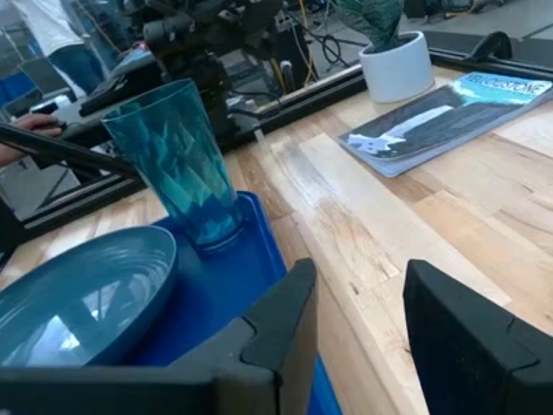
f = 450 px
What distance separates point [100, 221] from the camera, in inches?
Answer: I'd say 26.7 inches.
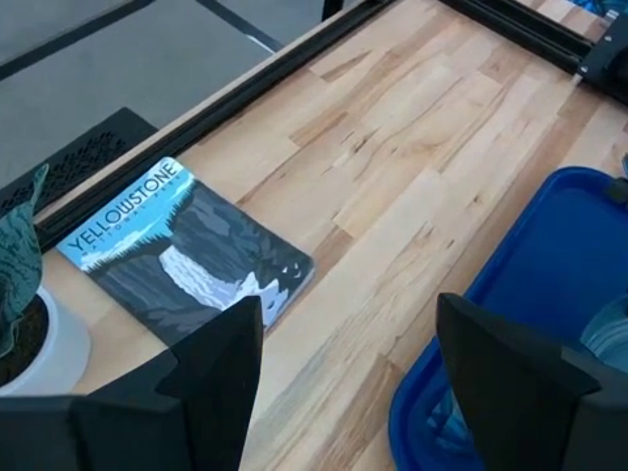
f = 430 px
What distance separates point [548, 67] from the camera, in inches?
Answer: I'd say 26.3 inches.
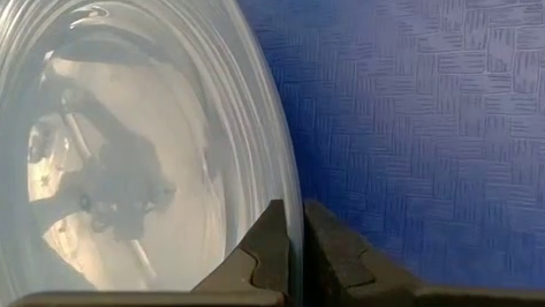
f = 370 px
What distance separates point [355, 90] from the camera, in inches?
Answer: I'd say 6.7 inches.
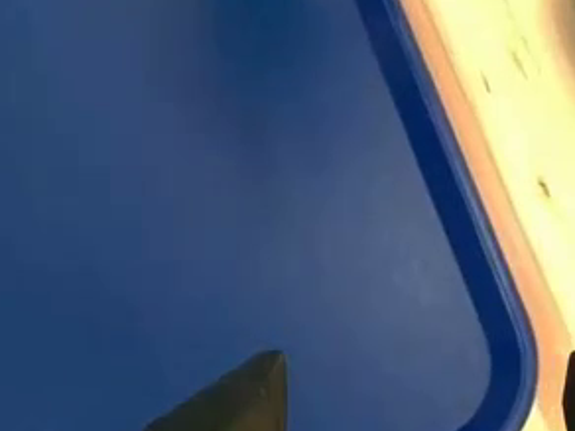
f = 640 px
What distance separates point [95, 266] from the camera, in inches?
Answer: I'd say 14.6 inches.
